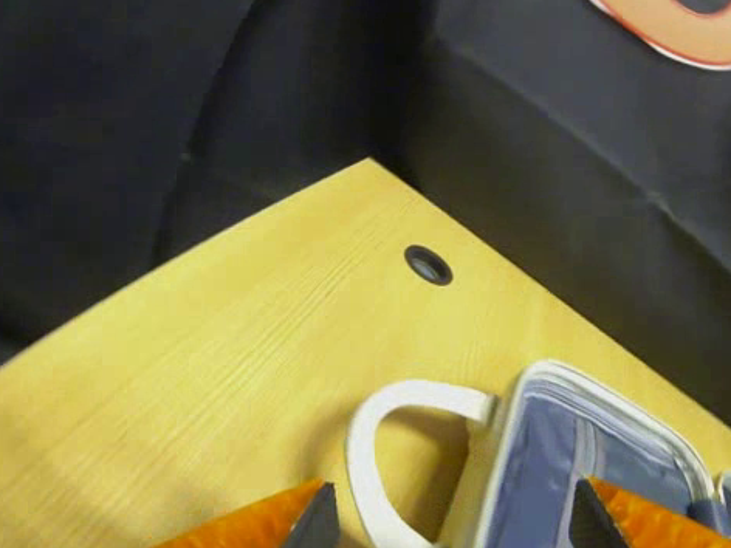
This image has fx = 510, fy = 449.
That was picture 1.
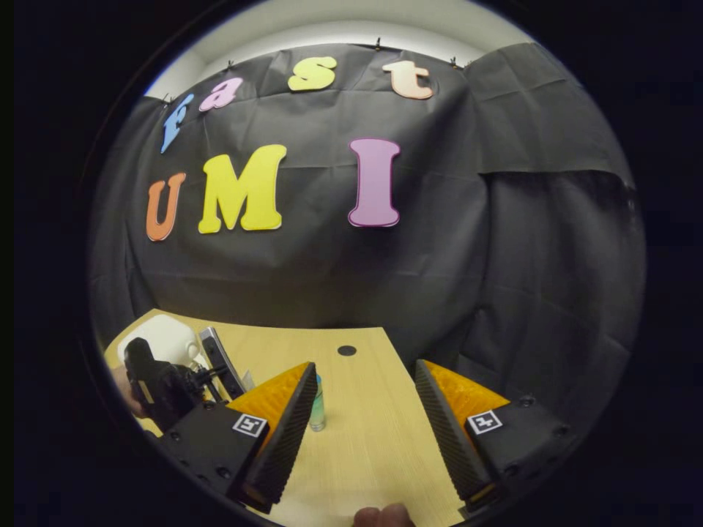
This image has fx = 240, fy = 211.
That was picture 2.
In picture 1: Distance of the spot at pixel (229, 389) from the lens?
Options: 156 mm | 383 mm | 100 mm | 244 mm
244 mm
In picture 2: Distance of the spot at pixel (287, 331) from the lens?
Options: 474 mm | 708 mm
708 mm
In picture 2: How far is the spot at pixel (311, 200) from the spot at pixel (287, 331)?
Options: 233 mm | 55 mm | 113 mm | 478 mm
478 mm
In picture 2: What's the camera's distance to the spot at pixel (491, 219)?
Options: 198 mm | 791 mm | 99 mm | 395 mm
791 mm
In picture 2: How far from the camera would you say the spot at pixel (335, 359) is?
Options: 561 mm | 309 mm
561 mm
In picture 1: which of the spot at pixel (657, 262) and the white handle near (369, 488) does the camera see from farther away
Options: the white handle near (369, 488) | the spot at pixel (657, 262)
the spot at pixel (657, 262)
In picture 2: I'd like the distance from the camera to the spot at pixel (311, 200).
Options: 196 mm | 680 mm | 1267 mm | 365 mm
680 mm
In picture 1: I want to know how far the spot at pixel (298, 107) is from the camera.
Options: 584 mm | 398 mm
584 mm
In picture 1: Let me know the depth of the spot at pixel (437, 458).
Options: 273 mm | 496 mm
273 mm
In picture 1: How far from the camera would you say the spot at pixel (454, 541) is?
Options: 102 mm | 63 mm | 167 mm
167 mm
